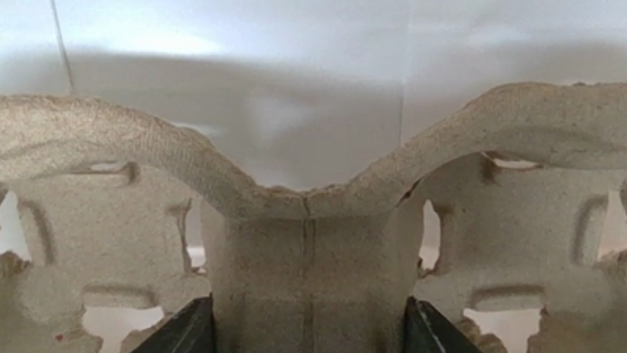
> What's the depth of the surface at [476, 270] in this frame?
A: 7.8 cm
B: 4.1 cm
C: 14.6 cm
C
> Can you tell me whether the surface at [403, 206] or the surface at [145, 41] is closer to the camera?
A: the surface at [145, 41]
B: the surface at [403, 206]
B
> Checking: how far is the surface at [164, 25] from my camera right now?
A: 19.1 cm
B: 6.0 cm
C: 10.7 cm
A
> distance camera the surface at [216, 276]
A: 4.1 cm
B: 7.4 cm
C: 2.3 cm
D: 13.1 cm
D
